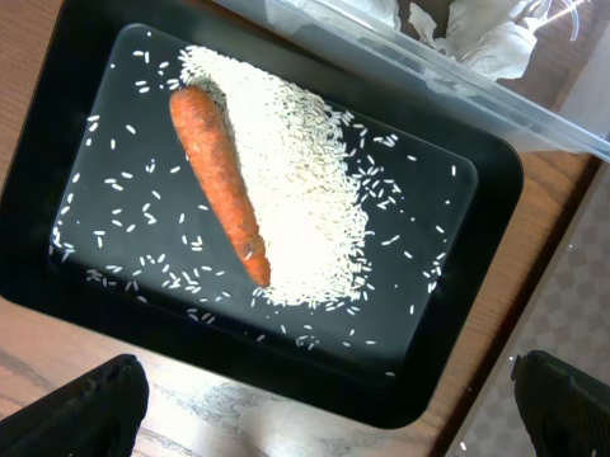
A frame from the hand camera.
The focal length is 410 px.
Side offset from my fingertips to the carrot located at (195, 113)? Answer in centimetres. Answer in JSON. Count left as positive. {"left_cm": 7.5}
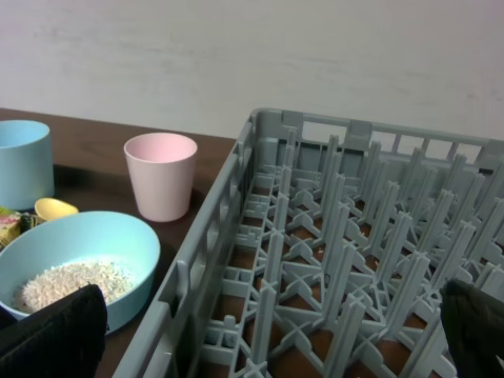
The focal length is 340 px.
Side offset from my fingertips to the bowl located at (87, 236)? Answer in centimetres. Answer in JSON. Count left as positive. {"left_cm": 16.6}
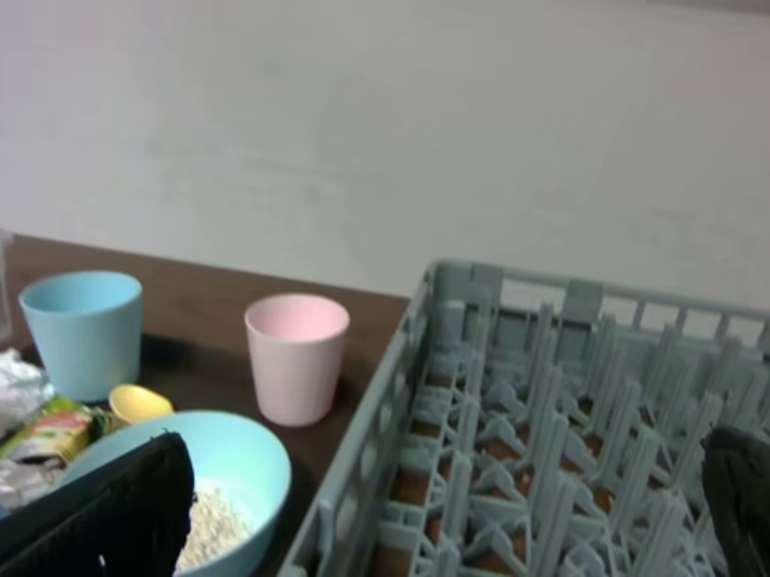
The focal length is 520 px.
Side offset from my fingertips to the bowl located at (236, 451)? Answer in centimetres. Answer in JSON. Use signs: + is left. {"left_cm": 12.8}
